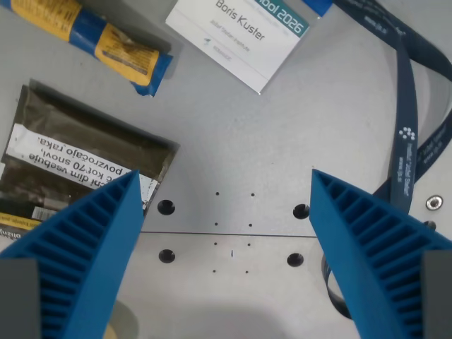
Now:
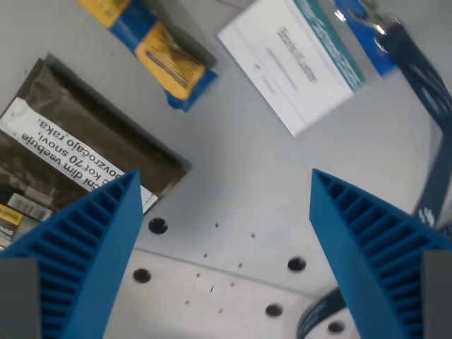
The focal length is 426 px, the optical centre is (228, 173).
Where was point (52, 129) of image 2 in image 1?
[51, 143]
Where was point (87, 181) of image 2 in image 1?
[94, 181]
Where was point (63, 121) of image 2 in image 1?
[58, 134]
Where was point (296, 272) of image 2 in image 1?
[303, 220]
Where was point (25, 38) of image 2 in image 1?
[7, 72]
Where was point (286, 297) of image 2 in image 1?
[302, 245]
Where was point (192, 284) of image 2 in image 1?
[212, 254]
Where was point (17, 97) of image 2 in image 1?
[15, 124]
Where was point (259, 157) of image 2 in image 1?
[235, 121]
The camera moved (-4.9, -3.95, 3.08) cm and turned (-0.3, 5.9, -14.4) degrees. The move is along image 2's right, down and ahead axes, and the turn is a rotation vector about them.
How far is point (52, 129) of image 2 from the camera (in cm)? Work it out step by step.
Match in image 1: (51, 143)
Lens distortion: small
Corrected for the turn = (51, 143) rotated by (0.3, -5.9, 14.4) degrees = (12, 88)
Parallax in y = 88 - 129 = -41 px
Pixels from centre = 88 - 173 = -85 px
Depth = (focal length · move down - pixels from centre · move ahead) / parallax = (426 · (-3.95) - (-85) · 3.08) / (-41) = (-1682.7 - (-261.8)) / (-41) = -1420.9 / (-41) = 34.7 cm
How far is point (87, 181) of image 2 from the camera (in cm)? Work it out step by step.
Match in image 1: (94, 181)
Lens distortion: small
Corrected for the turn = (94, 181) rotated by (0.3, -5.9, 14.4) degrees = (47, 139)
Parallax in y = 139 - 181 = -42 px
Pixels from centre = 139 - 173 = -34 px
Depth = (focal length · move down - pixels from centre · move ahead) / parallax = (426 · (-3.95) - (-34) · 3.08) / (-42) = (-1682.7 - (-104.72)) / (-42) = -1577.98 / (-42) = 37.6 cm
